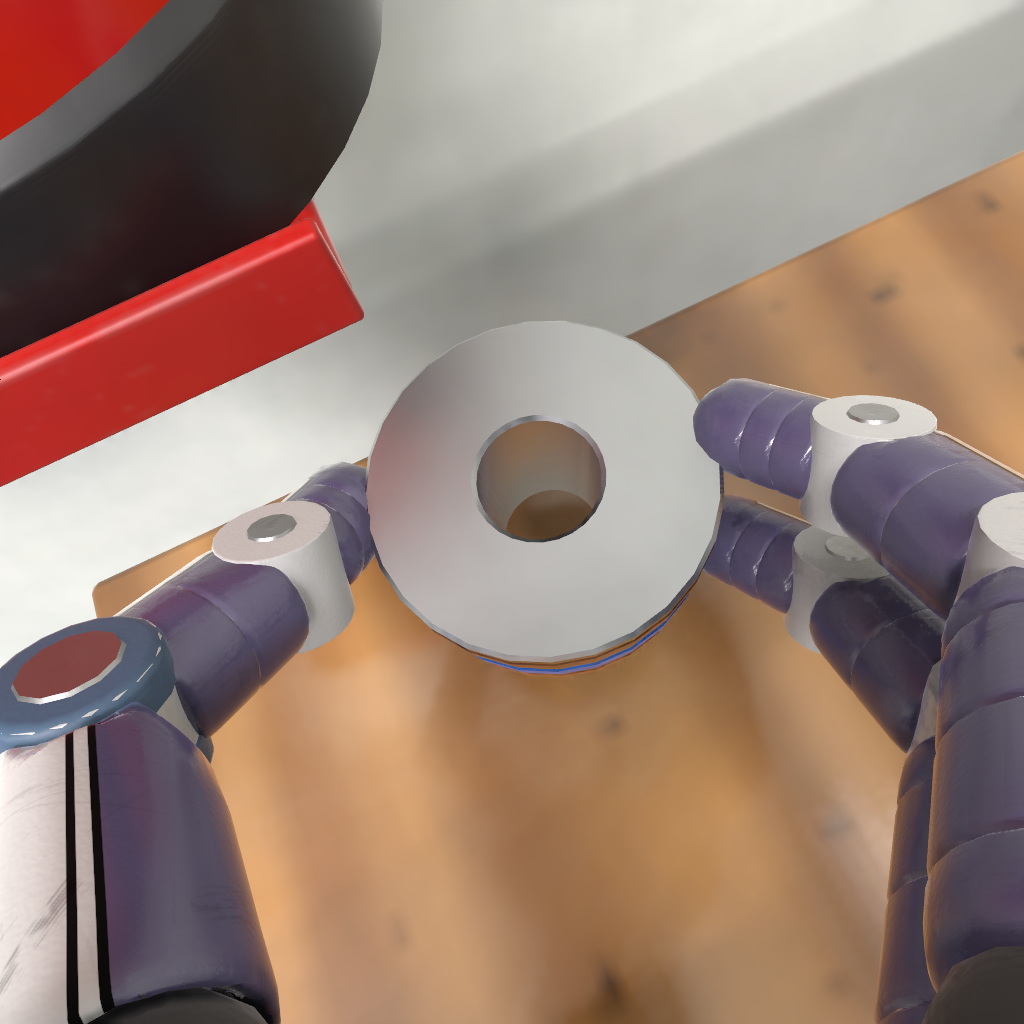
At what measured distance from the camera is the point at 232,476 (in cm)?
45.6

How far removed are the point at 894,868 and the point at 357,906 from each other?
0.135 m

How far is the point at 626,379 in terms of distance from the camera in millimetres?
121

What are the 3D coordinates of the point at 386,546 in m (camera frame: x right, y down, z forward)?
(-0.022, 0.006, 0.118)

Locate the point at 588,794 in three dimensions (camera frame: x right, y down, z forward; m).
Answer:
(0.019, 0.069, 0.166)

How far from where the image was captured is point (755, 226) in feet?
1.503

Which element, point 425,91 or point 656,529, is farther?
point 425,91

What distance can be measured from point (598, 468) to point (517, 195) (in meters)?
0.270

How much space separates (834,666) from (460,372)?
7.9 centimetres

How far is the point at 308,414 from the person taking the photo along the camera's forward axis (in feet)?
1.416

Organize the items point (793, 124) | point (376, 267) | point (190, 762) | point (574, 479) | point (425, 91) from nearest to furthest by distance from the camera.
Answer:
point (190, 762) < point (574, 479) < point (425, 91) < point (376, 267) < point (793, 124)

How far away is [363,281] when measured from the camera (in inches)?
13.88

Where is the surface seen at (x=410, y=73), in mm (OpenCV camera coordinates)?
(-40, -172, 267)

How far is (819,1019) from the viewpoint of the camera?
146 mm

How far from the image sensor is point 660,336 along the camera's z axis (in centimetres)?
20.5

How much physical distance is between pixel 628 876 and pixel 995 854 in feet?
0.435

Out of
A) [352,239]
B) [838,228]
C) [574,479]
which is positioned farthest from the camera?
[838,228]

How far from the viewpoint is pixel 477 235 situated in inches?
14.09

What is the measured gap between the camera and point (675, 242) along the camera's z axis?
0.436 meters

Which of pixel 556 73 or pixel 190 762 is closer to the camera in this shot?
pixel 190 762

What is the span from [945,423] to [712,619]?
84 millimetres

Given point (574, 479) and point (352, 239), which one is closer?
point (574, 479)

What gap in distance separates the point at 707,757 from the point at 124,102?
0.167 m
